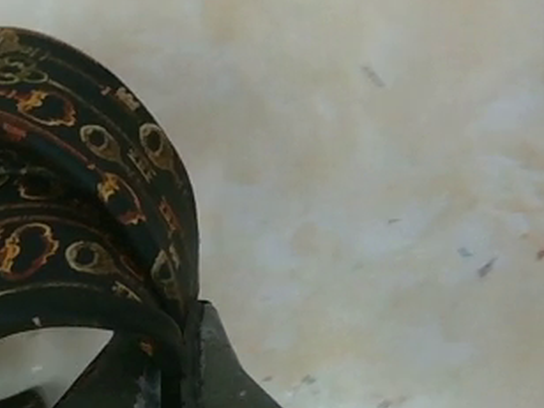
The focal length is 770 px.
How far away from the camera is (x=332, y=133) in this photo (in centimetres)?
21.3

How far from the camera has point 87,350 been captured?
20.2cm

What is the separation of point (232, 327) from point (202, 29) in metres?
0.082

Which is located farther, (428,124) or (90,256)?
(428,124)

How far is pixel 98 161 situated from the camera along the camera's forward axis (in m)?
0.122

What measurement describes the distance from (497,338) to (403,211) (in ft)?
0.144

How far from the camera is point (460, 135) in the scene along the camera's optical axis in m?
0.218

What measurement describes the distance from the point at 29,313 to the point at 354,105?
0.128 m

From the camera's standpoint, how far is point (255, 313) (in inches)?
8.22

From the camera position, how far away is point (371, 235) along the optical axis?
214 mm

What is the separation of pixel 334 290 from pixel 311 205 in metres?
0.024

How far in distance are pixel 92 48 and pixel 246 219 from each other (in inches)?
2.46

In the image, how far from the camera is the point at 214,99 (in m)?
0.208

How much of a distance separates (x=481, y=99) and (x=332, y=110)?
4.1 cm

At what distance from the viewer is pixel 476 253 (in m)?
0.219

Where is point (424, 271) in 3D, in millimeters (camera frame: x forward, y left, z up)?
(216, -41, -19)

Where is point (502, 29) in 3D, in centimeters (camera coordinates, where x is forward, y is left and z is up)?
(22.1, -6.2, 4.8)

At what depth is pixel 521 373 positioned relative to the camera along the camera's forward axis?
0.722 ft

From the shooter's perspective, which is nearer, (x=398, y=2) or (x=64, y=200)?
(x=64, y=200)

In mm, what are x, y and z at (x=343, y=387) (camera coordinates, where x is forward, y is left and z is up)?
(212, -19, -51)

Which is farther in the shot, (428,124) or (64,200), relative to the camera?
(428,124)
